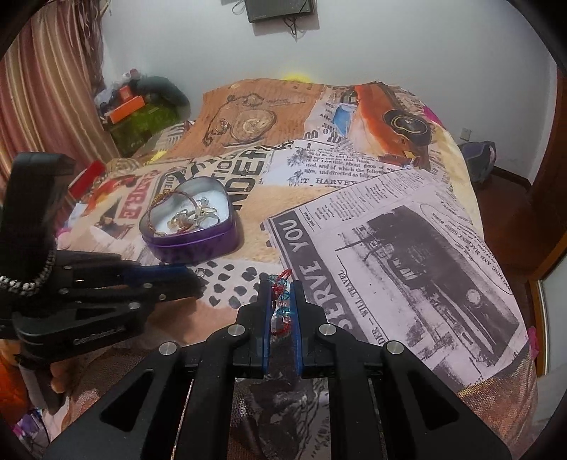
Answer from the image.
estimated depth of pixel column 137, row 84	1.07 meters
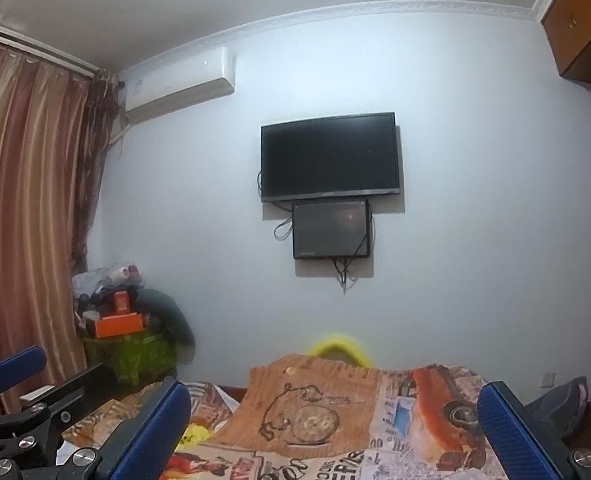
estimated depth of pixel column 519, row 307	1.46 meters
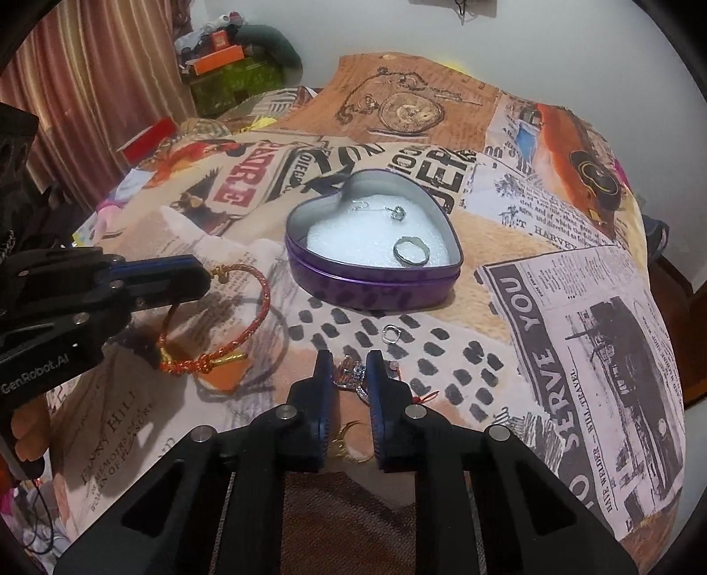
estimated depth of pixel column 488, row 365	0.13 meters
